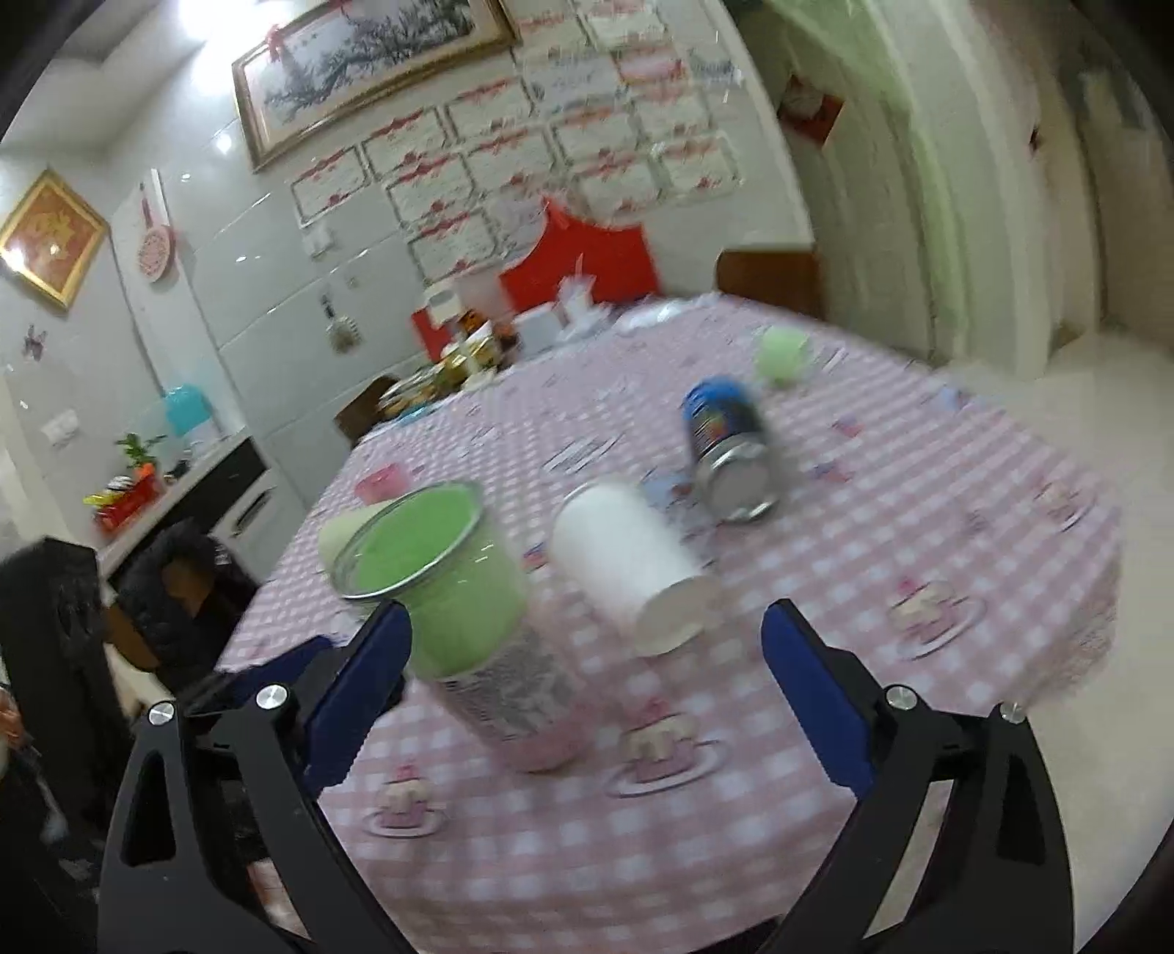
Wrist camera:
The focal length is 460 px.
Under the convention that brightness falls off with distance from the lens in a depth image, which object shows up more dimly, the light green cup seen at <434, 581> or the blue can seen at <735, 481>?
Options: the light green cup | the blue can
the blue can

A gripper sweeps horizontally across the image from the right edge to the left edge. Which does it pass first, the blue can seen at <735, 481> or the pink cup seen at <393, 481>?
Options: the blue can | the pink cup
the blue can

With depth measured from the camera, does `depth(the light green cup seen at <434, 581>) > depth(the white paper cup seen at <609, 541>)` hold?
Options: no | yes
no

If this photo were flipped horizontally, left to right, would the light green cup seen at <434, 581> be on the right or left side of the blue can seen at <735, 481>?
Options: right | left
right

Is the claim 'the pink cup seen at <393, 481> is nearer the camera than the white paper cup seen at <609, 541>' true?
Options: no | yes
no

